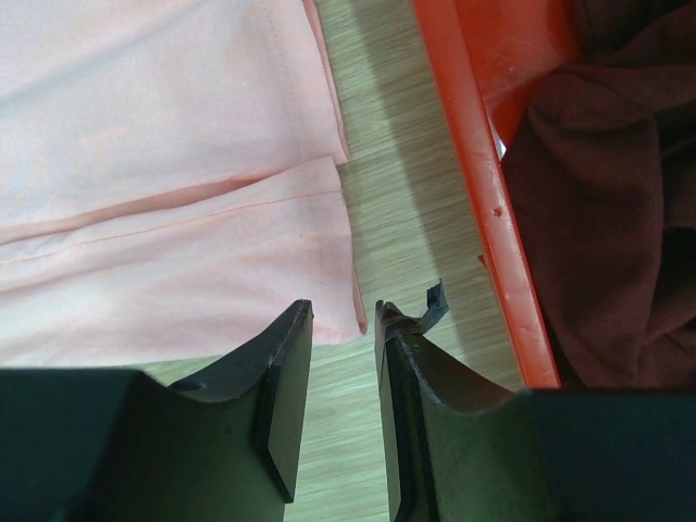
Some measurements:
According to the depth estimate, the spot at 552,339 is 6.9 inches from the camera.
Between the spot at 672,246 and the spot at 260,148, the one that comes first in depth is the spot at 672,246.
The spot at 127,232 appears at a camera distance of 9.9 inches.
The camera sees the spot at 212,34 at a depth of 8.8 inches.
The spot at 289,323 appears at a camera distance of 4.7 inches.
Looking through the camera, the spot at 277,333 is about 4.4 inches away.
